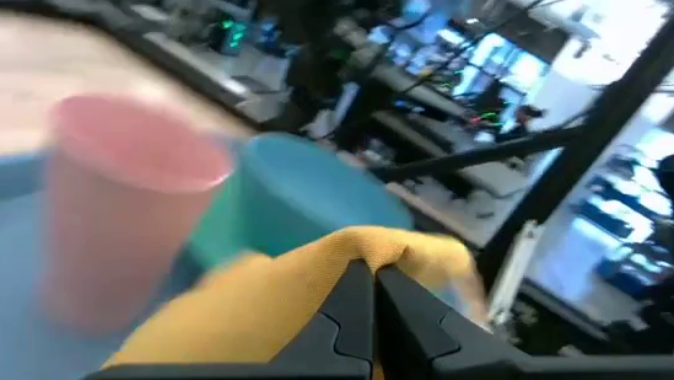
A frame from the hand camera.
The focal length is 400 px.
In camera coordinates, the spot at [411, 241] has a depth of 10.8 cm.
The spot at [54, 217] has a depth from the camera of 17.8 cm.
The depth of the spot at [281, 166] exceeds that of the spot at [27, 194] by 9.6 cm.
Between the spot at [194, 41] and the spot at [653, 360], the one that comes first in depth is the spot at [653, 360].
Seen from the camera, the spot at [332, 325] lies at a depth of 6.8 cm.
